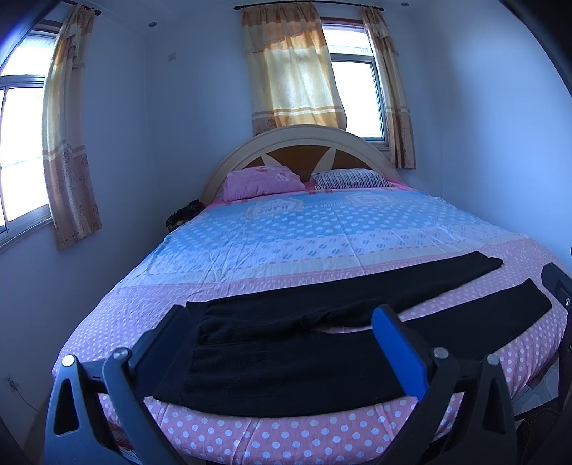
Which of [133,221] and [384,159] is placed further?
[384,159]

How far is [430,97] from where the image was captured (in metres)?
1.51

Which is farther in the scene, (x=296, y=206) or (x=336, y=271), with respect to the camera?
(x=296, y=206)

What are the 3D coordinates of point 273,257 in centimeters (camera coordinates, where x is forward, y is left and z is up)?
(66.4, 1.7, -4.2)

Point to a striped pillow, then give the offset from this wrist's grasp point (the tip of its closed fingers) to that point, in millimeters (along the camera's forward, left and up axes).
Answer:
(352, 179), offset (1477, -578, 543)

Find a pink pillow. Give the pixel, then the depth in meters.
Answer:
(263, 182), 1.530 meters

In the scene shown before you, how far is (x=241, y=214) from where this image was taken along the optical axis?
1183 millimetres

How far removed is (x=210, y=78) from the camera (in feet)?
5.25

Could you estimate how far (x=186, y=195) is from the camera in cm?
203.2

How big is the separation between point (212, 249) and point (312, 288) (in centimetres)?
44.9

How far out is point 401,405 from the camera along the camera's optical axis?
20.0cm

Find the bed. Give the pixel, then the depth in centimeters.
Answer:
[286,243], 75.0 centimeters

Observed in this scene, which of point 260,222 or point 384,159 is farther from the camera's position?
point 384,159

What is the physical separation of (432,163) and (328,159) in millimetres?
1184

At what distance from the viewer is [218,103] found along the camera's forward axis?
1.71 meters

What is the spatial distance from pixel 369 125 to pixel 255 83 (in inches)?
46.65

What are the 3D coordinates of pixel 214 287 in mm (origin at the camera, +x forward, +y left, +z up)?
(547, 170, -113)

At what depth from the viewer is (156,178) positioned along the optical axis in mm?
1909

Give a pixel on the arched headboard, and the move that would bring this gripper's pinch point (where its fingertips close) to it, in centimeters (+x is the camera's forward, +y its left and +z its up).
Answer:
[300, 143], offset (167.0, -19.2, 92.6)

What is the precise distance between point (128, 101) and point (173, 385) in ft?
7.35

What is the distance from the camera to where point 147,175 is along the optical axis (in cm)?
175.5
